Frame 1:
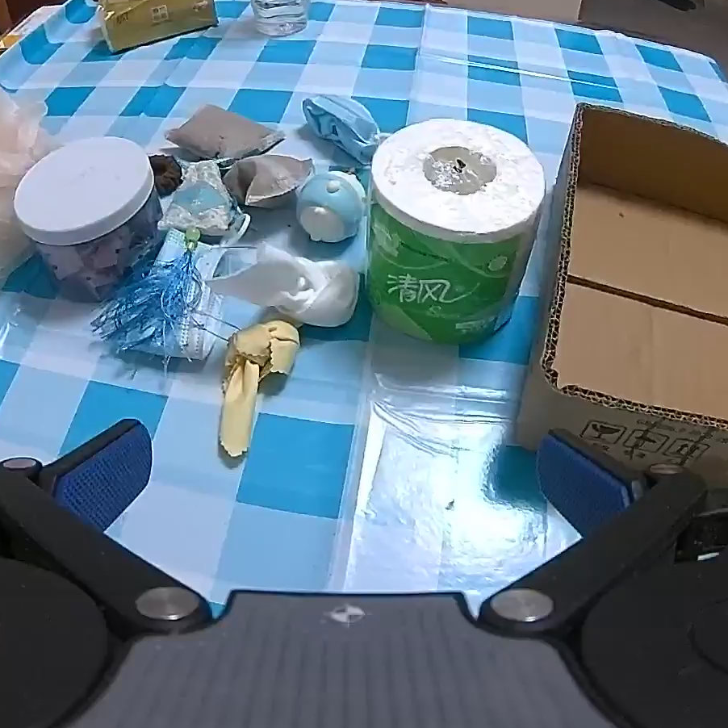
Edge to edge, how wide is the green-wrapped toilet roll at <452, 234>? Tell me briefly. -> That'd be about 88 mm.
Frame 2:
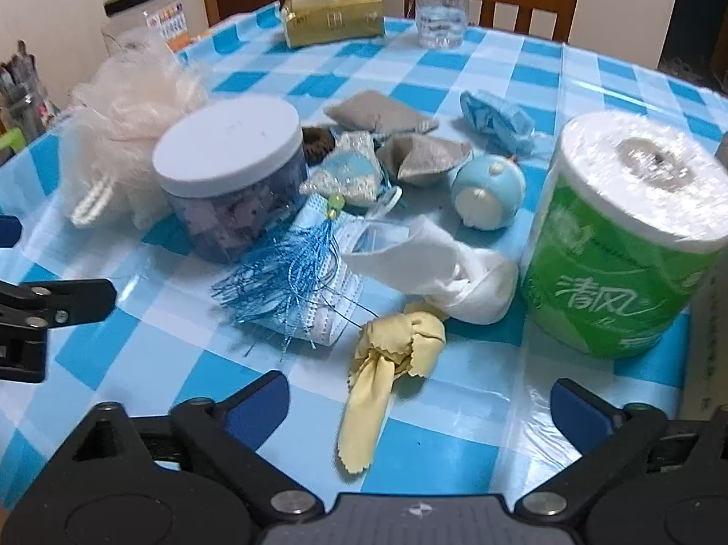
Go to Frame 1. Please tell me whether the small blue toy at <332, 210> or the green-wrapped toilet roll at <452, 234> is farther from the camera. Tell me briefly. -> I'd go with the small blue toy.
